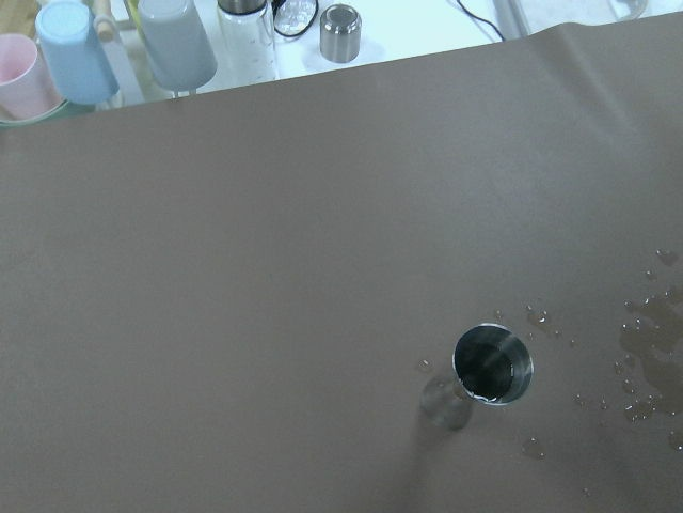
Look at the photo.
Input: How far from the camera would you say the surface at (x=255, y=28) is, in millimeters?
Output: 537 millimeters.
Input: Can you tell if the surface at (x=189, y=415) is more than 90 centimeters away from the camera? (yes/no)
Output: No.
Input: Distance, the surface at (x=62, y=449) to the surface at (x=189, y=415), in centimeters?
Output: 9.4 centimeters.
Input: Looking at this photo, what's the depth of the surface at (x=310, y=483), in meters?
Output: 0.362 meters.
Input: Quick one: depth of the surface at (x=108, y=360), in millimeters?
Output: 398 millimeters.
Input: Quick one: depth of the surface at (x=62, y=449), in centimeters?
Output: 36.6 centimeters.
